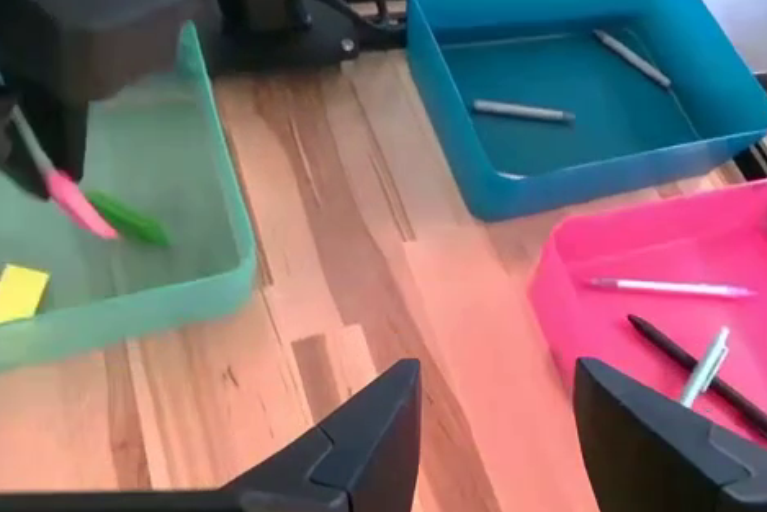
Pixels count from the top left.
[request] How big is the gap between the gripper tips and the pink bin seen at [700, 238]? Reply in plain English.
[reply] From the fingertips, the distance to the pink bin seen at [700, 238] comes to 378 mm.
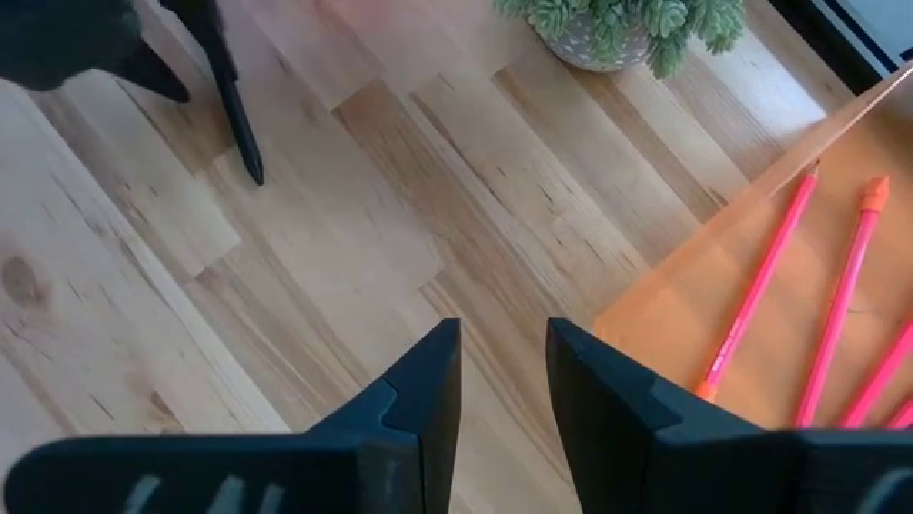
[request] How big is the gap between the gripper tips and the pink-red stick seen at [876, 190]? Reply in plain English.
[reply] From the fingertips, the distance to the pink-red stick seen at [876, 190] comes to 310 mm.
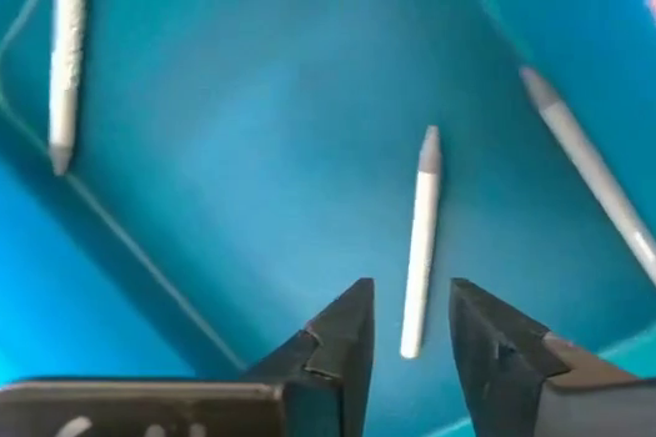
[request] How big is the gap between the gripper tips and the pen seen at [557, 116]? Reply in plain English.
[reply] From the fingertips, the distance to the pen seen at [557, 116] comes to 74 mm.
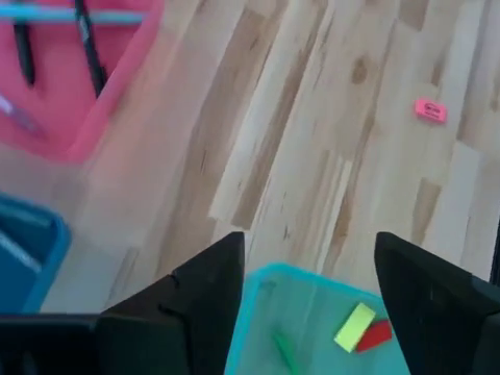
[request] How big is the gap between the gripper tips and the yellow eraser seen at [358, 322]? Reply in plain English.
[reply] From the fingertips, the distance to the yellow eraser seen at [358, 322] comes to 284 mm.
